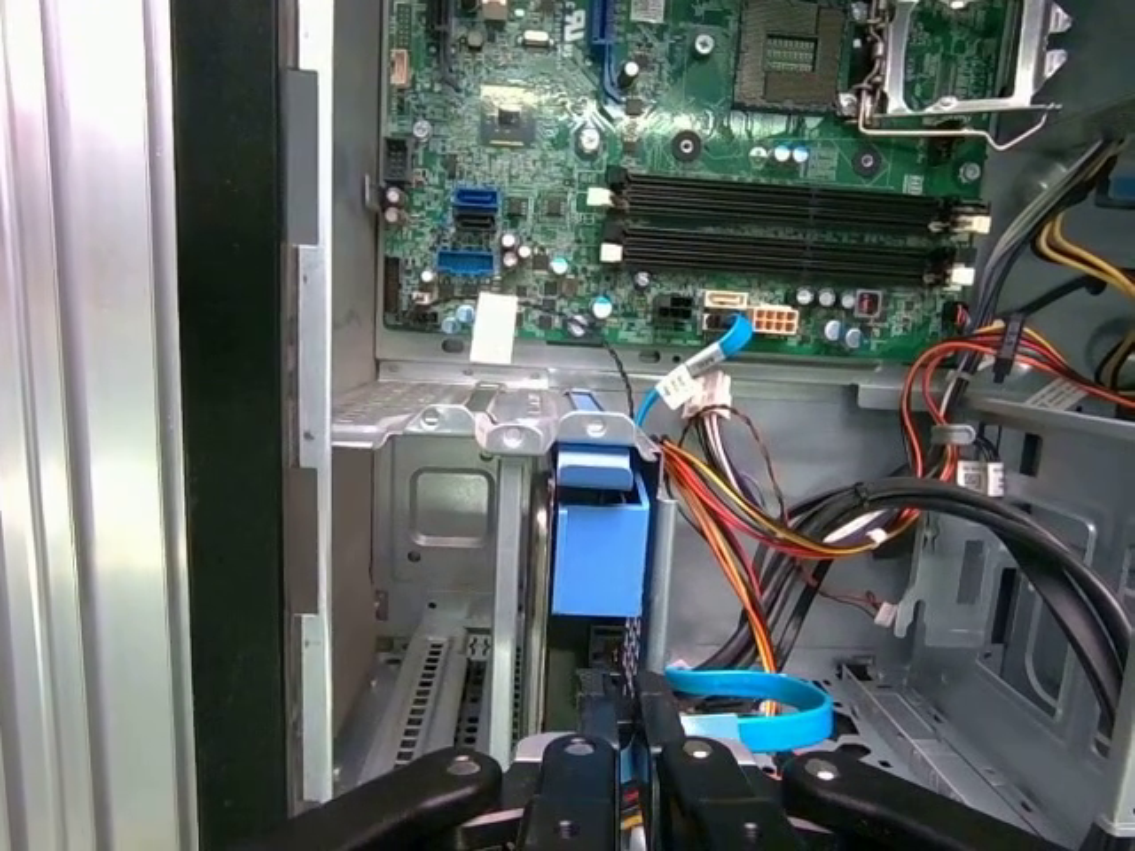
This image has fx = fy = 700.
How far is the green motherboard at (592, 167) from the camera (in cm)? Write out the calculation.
True size ≈ 24.4 cm
Edges: (382, 158), (979, 186)
Apparent size = √((979 − 382)² + (186 − 158)²) = 598 px
Distance = focal length × true size / apparent size = 700 × 24.4 / 598 = 28.6 cm
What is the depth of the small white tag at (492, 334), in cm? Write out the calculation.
True size ≈ 2.3 cm
Edges: (490, 362), (497, 295)
Apparent size = √((497 − 490)² + (362 − 295)²) = 67 px
Distance = focal length × true size / apparent size = 700 × 2.3 / 67 = 24.0 cm
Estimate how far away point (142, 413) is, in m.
0.307
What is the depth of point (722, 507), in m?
0.250
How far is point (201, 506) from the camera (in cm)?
13.8
